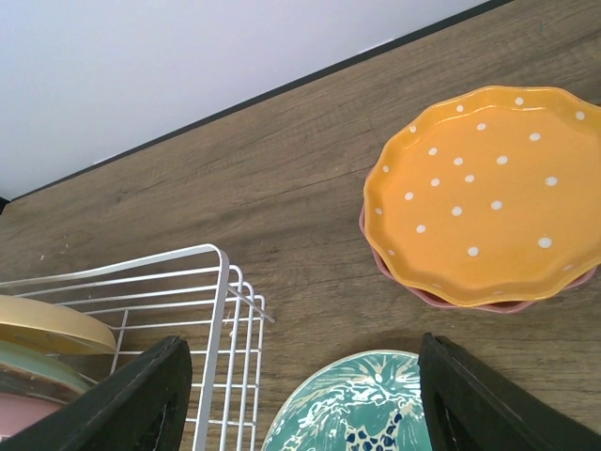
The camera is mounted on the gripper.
Q1. Suppose a toy car drives from the yellow plate at x=34, y=324 straight to the photo's left side. Does it have to cross the middle of the photo?
A1. no

Q2. Measuring sideways from the orange plate at x=483, y=193, which edge of the frame, left or right, could a ruler reach in the shortest distance?
A2. right

